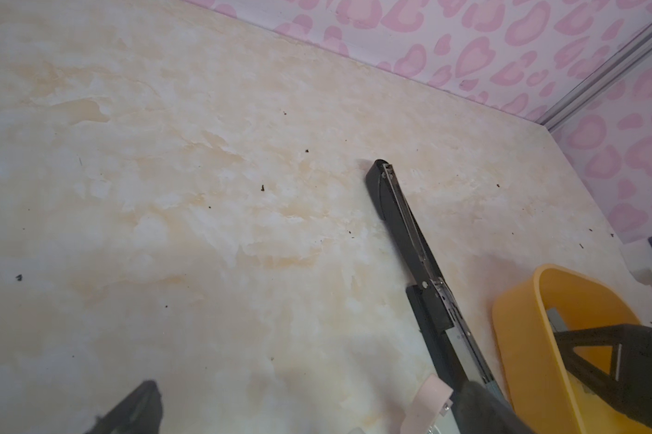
If this photo were printed on thin paper, held up to a light and viewed from the back, on which side would the long black stapler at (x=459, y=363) be: right or left?
A. right
B. left
Answer: B
The long black stapler would vanish from the frame earliest under a pan in which direction, right or left?
A. left
B. right
Answer: A
